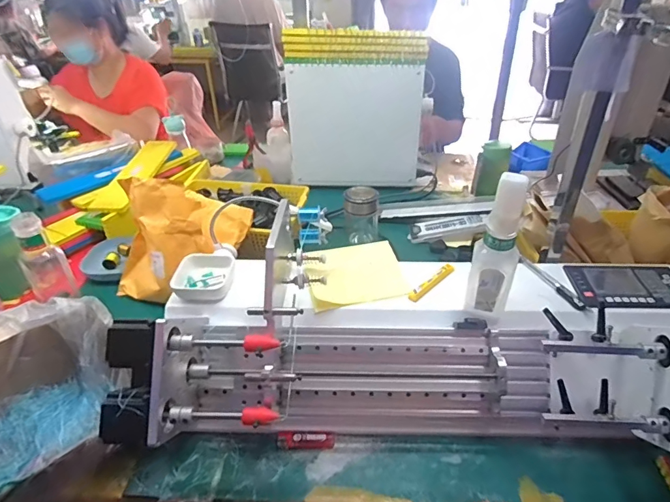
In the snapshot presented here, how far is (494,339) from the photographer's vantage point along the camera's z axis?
22.86 inches

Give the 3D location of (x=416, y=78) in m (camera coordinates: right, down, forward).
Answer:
(0.202, -0.423, 1.058)

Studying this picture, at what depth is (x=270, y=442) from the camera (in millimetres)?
609

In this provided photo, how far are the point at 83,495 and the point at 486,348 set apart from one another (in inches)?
21.55

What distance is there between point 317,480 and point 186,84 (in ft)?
5.354

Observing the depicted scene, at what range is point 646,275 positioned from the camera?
0.647 metres

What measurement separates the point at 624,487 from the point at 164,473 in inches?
23.24

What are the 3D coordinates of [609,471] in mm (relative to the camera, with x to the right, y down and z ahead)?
(357, 286, 545)

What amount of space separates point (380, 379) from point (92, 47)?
149.7 centimetres

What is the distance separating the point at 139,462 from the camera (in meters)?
0.593

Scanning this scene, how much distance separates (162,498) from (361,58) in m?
0.943

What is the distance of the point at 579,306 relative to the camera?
0.606 metres

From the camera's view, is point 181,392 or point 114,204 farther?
point 114,204

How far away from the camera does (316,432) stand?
613mm

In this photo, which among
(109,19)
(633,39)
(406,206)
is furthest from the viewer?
(109,19)

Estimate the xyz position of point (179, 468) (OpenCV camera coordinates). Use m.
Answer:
(-0.204, 0.287, 0.590)

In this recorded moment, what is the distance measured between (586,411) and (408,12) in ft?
4.249

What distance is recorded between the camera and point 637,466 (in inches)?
21.60

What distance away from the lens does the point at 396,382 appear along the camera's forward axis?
58.6cm

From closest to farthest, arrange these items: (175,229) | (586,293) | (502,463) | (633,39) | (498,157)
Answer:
(633,39)
(502,463)
(586,293)
(175,229)
(498,157)

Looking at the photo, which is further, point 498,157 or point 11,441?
point 498,157

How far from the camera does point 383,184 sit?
4.019 ft

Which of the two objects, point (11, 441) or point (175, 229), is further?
point (175, 229)
